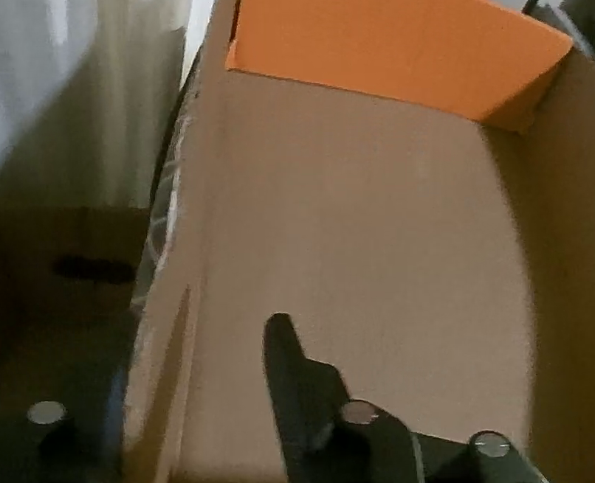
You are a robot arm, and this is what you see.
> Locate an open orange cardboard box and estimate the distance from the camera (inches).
[397, 32], 9.9 inches
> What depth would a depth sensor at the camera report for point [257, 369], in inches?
Around 7.3 inches
